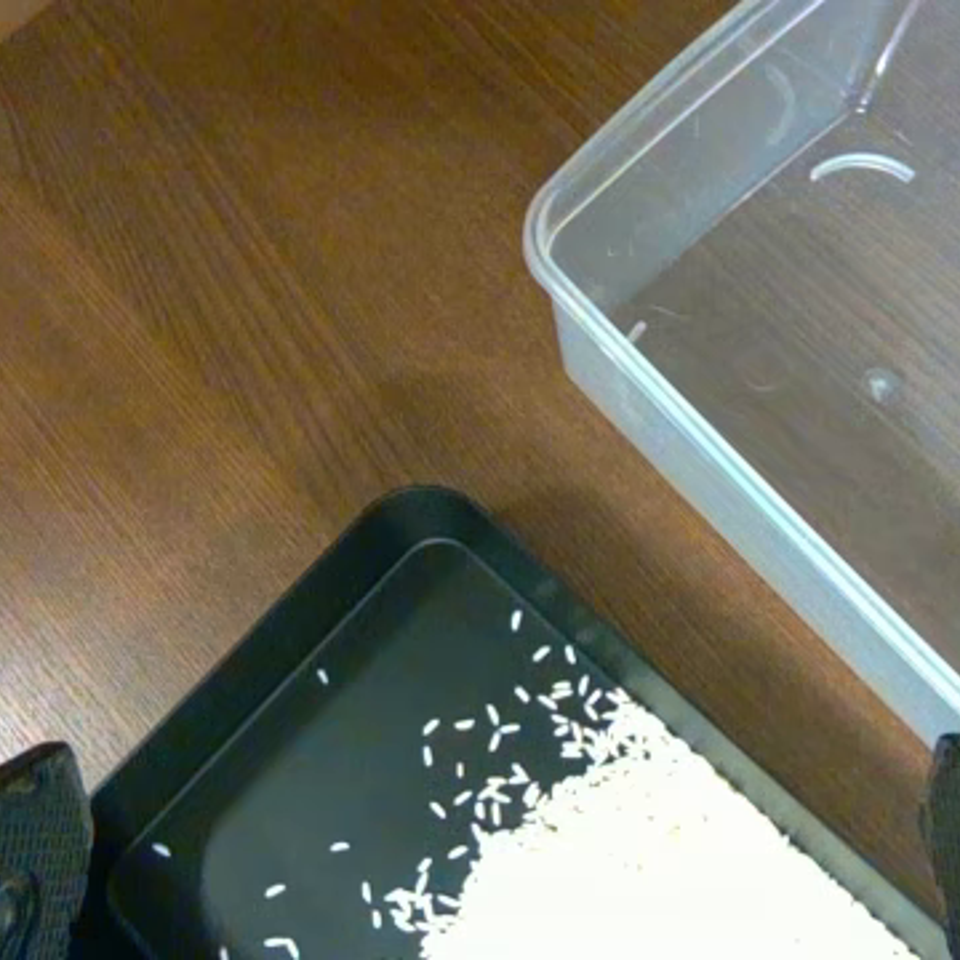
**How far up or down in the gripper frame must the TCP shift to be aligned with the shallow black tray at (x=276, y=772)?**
142 millimeters down.

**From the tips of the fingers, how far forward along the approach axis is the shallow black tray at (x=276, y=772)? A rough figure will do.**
145 millimeters.

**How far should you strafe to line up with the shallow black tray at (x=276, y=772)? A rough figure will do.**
79 millimeters left.

